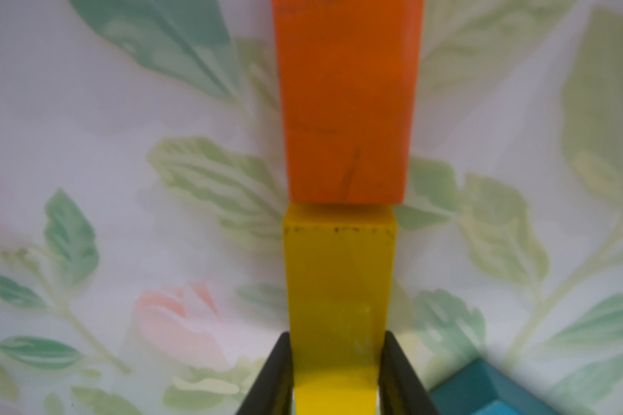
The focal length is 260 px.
The move that takes the tool tip to the yellow bar near <338, 303>, in its own frame, is 0.00m left, 0.03m up and 0.01m back.
